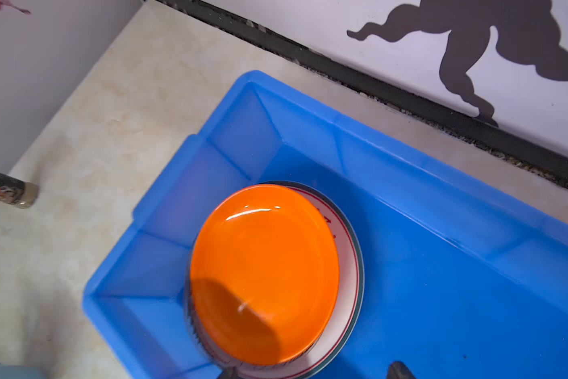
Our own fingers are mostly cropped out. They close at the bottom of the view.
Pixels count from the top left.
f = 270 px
would 3 in of forward travel leave the gripper short of the bin at column 481, row 328
(yes/no)
yes
Checking alignment with the bin at column 481, row 328: does the arm go left or right?
right
